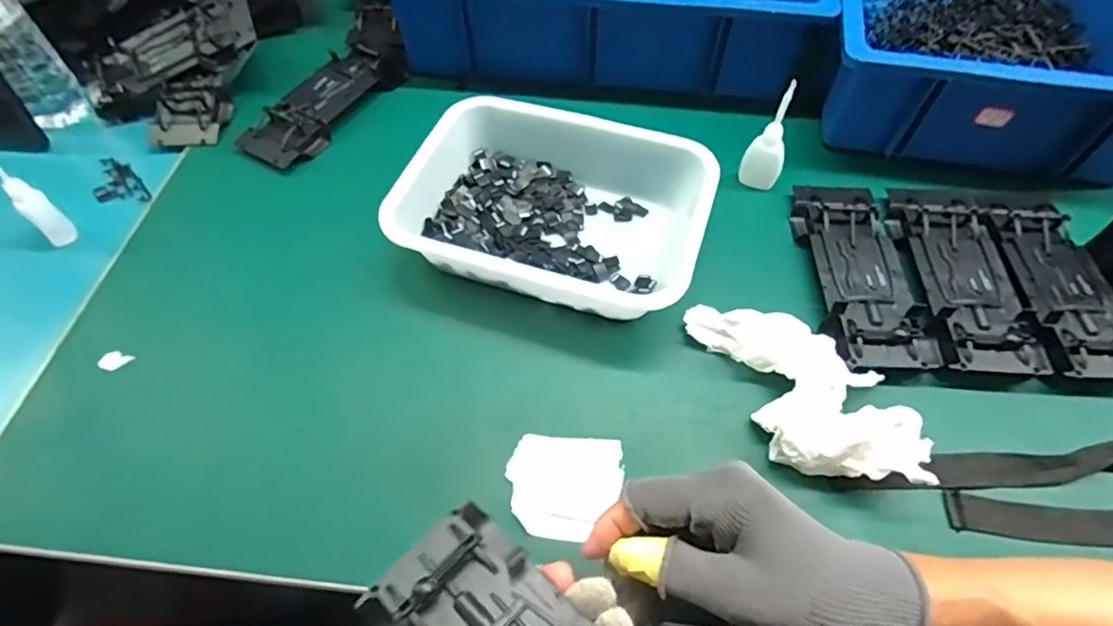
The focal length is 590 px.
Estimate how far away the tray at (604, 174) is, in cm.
51.7
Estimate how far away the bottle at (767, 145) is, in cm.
52.7
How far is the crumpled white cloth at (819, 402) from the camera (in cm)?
43.5
